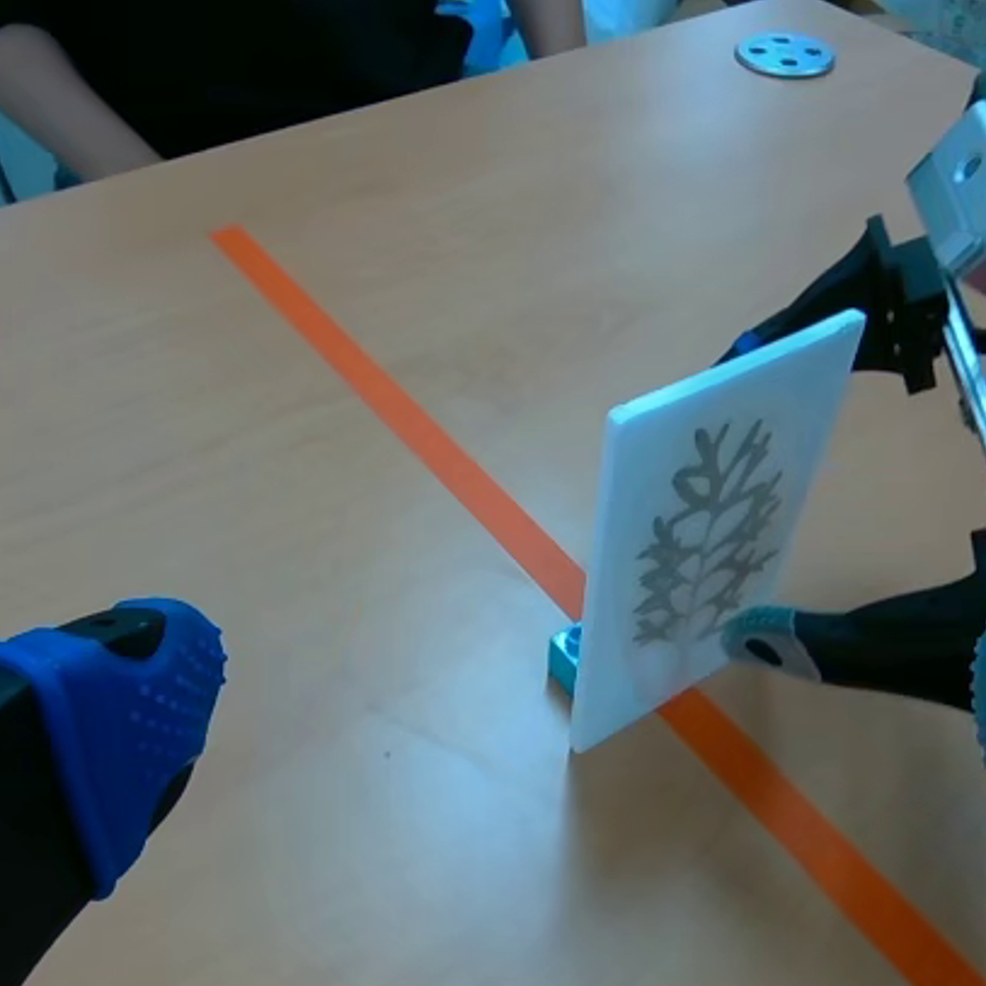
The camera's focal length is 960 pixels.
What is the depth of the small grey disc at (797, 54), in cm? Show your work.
True span ~ 7.6 cm
Edge pixels: (737, 54), (834, 54)
Span in pixels = 834 - 737 = 97 px
Distance from the camera = focal length * true span / span in pixels = 960 * 7.6 / 97 = 75.2 cm
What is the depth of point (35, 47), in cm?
78.0
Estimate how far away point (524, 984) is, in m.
0.29
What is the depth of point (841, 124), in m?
0.67
